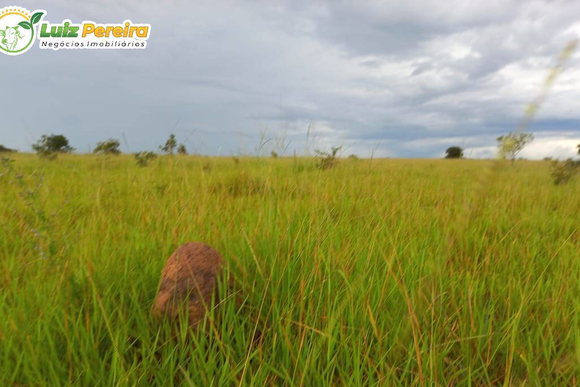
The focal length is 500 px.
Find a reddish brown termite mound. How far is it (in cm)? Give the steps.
Location: (189, 283)
Endpoints: (172, 321), (206, 245)
Size in the image = sqrt((206 - 172)**2 + (321 - 245)**2) = 83 px
Real size ~ 50.0 cm
Depth = focal length * real size / size in the image = 500 * 50.0 / 83 = 301.2 cm
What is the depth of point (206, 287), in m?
2.993
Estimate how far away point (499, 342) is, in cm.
280.8
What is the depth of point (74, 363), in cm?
262.6
